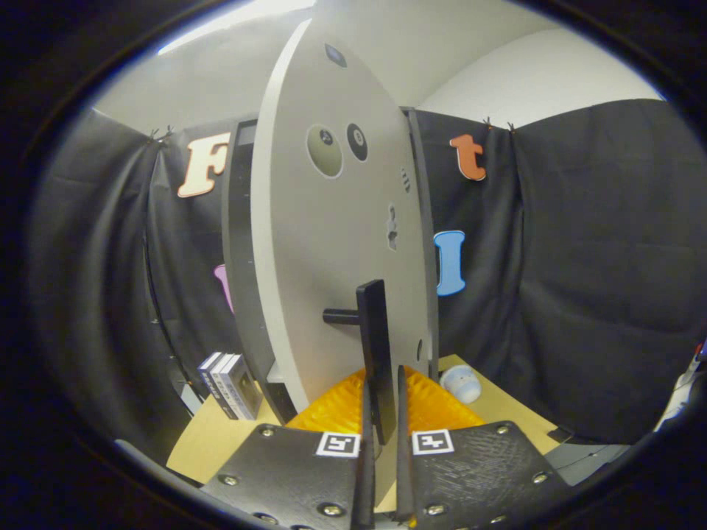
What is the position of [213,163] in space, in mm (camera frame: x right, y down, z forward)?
(-582, -468, 769)

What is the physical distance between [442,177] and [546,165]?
52.9cm

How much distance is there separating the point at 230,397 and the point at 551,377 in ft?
4.518

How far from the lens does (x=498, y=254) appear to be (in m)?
0.926

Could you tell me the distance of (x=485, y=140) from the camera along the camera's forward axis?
2.915ft

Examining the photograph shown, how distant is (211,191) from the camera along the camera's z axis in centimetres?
78.8

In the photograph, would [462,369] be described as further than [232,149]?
Yes

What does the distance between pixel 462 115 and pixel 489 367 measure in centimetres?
183.5

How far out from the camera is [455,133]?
2.859 ft

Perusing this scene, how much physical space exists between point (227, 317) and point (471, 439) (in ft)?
3.198

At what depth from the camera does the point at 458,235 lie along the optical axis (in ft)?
2.960

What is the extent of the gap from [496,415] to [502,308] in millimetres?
646

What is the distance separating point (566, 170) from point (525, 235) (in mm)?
435

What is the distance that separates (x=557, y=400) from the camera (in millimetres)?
678

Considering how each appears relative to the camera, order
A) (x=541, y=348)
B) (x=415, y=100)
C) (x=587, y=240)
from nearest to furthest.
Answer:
(x=587, y=240) → (x=541, y=348) → (x=415, y=100)

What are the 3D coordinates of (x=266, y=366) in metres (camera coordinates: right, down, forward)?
(-0.193, 0.241, 0.451)

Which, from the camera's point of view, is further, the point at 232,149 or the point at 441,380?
the point at 441,380

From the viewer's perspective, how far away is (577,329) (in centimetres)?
65.9

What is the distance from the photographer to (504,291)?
3.194ft

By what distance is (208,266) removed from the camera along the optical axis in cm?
82.2

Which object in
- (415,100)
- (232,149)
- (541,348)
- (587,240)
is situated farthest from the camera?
(415,100)

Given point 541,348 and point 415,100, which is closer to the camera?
point 541,348

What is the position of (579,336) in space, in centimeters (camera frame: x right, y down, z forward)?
(95.1, 35.0, 64.5)
